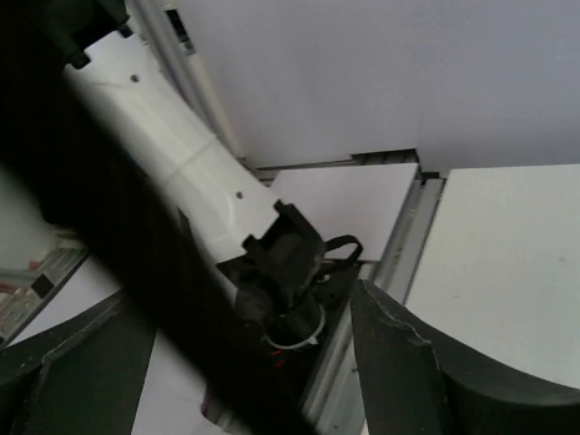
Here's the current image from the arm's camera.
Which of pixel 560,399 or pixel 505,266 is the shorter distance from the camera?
pixel 560,399
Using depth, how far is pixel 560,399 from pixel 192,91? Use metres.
0.701
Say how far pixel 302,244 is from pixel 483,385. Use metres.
0.356
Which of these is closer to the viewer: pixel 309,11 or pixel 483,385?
pixel 483,385
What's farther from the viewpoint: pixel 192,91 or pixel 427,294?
pixel 192,91
